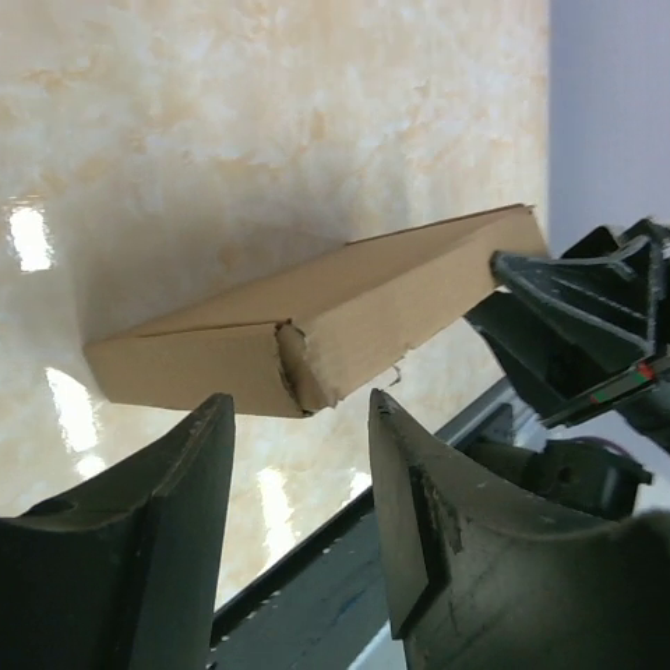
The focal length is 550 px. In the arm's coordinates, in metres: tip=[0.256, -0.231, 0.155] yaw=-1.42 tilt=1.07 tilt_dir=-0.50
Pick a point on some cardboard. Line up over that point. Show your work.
Cardboard: pixel (296, 338)
Where the gripper would land: (67, 358)
Offset right in the image ≈ 0.012 m
Offset up in the image ≈ 0.017 m
Image right, in the arm's axes = (cos(yaw), sin(yaw)) = (cos(-1.42), sin(-1.42)) = (0.150, -0.989)
Image up, in the arm's axes = (-sin(yaw), cos(yaw)) = (0.989, 0.150)
Move = offset right × image right + offset up × image up = 0.012 × (0.150, -0.989) + 0.017 × (0.989, 0.150) = (0.019, -0.009) m
Target = tip + move = (0.256, -0.231) + (0.019, -0.009) = (0.275, -0.240) m
Length of the move = √(0.019² + (-0.009)²) = 0.021 m
Lined up already (within 0.02 m)? 0.021 ≥ 0.02, so no
